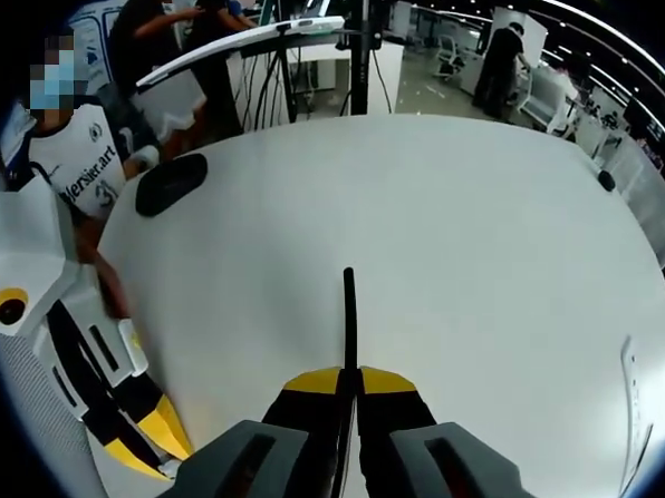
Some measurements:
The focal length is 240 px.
How far back from the lens is the spot at (268,202)? I need it in m. Use a full sentence. From where the picture was taken, the spot at (268,202) is about 0.208 metres away.
Which sits further from the lens, the spot at (420,203) or the spot at (345,139)? Use a full sentence. Of the spot at (345,139) and the spot at (420,203), the one sitting further away is the spot at (345,139).
Of the two, the spot at (367,276) and the spot at (311,136), which one is farther back? Use a full sentence. Of the spot at (367,276) and the spot at (311,136), the more remote from the camera is the spot at (311,136).
Is the spot at (445,166) in front of the spot at (296,310), as seen from the camera? True or false? false
Give the 3D distance separating the spot at (367,276) and the spot at (445,166). I need it in m. Use a full sentence. The Euclidean distance from the spot at (367,276) to the spot at (445,166) measures 0.174 metres.
Report the point-to-point distance between the spot at (420,203) and the spot at (345,139). I need it in m. Use a full sentence. Measured point to point, the spot at (420,203) and the spot at (345,139) are 0.131 metres apart.
how far is it the spot at (296,310) to the spot at (268,202)
I need it in m. Use a full sentence. The distance separating the spot at (296,310) and the spot at (268,202) is roughly 0.107 metres.
